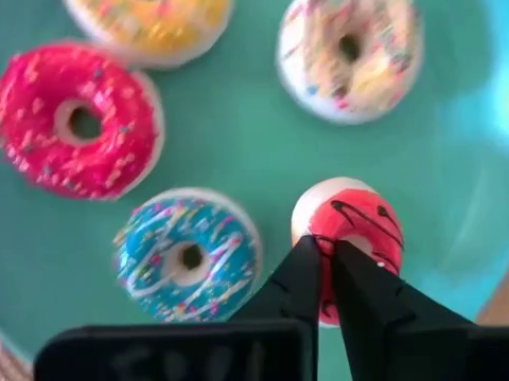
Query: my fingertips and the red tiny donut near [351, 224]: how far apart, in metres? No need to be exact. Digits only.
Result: 0.01
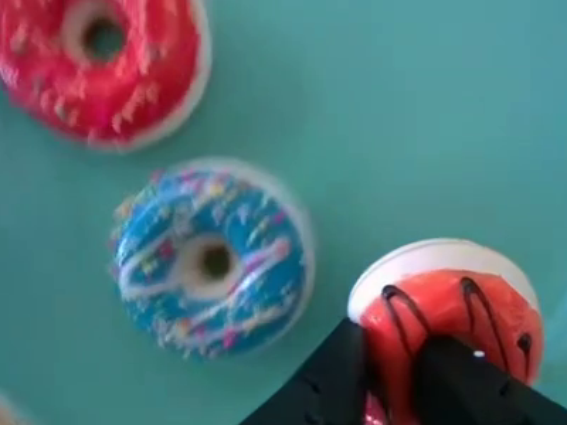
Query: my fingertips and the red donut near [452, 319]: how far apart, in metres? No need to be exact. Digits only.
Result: 0.02
